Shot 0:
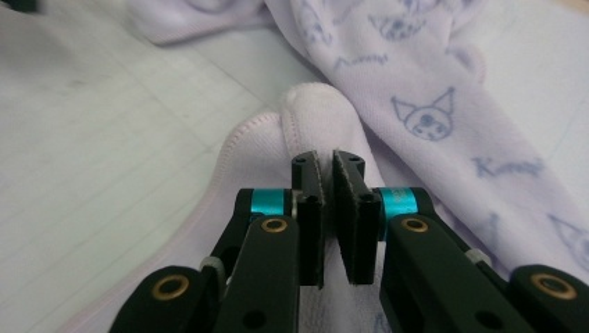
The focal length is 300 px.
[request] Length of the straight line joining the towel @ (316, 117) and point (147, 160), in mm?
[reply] Around 107 millimetres.
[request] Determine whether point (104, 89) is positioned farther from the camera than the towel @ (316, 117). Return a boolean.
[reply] true
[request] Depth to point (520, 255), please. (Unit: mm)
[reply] It's 130 millimetres away.
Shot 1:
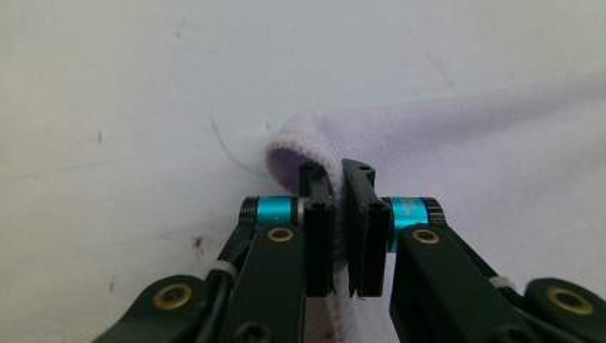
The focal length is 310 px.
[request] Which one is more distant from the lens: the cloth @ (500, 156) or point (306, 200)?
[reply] I'd go with the cloth @ (500, 156).
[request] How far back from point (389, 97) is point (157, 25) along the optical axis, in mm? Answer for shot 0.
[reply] Something like 51 millimetres.
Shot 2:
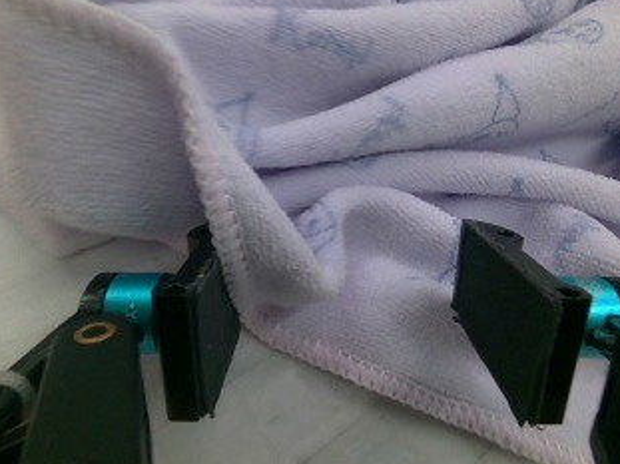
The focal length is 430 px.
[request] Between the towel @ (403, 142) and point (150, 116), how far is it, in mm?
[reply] I'd say 56 millimetres.
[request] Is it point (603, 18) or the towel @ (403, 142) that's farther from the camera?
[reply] Point (603, 18) is the more distant one.
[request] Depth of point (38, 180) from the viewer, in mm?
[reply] Its depth is about 80 millimetres.
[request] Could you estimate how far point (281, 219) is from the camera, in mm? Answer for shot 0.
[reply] 70 millimetres.
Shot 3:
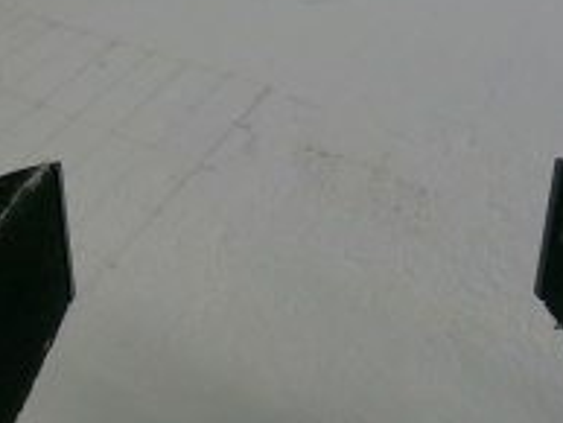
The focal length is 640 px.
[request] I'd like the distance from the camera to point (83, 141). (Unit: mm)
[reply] The depth is 226 millimetres.
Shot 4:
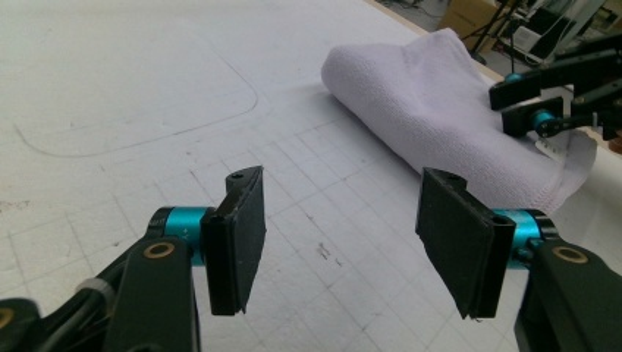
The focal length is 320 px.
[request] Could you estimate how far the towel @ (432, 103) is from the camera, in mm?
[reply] Somewhere near 251 millimetres.
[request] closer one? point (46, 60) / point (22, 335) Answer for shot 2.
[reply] Point (46, 60) is closer.
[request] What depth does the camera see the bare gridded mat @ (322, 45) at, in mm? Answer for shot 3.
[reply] 259 millimetres.
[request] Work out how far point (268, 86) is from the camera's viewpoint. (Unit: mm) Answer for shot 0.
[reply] 202 millimetres.
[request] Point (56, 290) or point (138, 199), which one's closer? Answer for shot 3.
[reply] That would be point (56, 290).
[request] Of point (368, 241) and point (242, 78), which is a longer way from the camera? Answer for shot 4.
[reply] I think point (242, 78).
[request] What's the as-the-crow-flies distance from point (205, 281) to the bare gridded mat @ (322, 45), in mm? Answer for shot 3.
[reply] Roughly 123 millimetres in a straight line.
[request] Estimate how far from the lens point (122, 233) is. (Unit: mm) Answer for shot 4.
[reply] I'd say 140 millimetres.
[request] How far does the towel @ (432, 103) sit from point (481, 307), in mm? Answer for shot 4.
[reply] It's about 207 millimetres.
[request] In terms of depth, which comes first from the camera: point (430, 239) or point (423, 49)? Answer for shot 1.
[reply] That would be point (430, 239).
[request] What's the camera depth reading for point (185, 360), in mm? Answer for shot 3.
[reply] 166 millimetres or so.
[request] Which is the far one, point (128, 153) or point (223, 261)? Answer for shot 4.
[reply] Point (128, 153) is farther.
